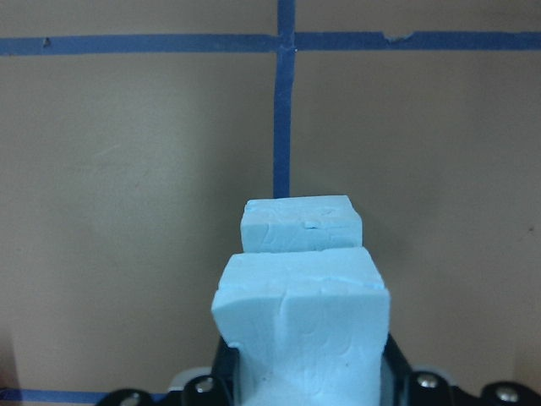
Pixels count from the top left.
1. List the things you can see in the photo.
Two light blue blocks, strips of blue tape, a greyish-brown surface and parts of a black gripper with metal screws.
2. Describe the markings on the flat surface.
Straight strips of blue tape cross the surface, forming grid-like lines.
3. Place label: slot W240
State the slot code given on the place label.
W240
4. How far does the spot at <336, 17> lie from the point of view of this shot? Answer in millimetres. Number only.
217
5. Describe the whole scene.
A camera looks down at a greyish-brown surface marked with lines of blue tape. Two light blue blocks with dented faces appear near the bottom centre, the nearer one overlapping the other in view. Black gripper parts with metal screws show along the bottom edge.
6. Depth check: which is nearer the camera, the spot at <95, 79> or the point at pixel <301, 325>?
point at pixel <301, 325>
